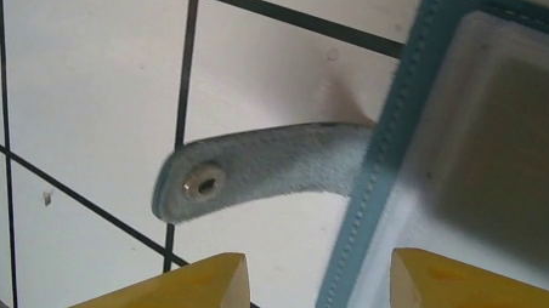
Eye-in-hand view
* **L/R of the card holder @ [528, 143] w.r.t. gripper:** right
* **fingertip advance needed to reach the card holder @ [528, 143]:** 14 mm
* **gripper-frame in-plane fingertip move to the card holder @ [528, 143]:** right 42 mm, then up 21 mm
